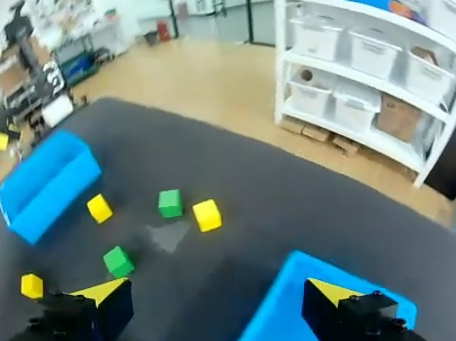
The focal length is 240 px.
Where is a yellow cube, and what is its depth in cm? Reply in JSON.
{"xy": [207, 213], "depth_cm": 33.3}
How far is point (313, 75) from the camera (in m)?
1.201
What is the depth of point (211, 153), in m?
0.452
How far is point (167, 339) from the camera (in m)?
0.257
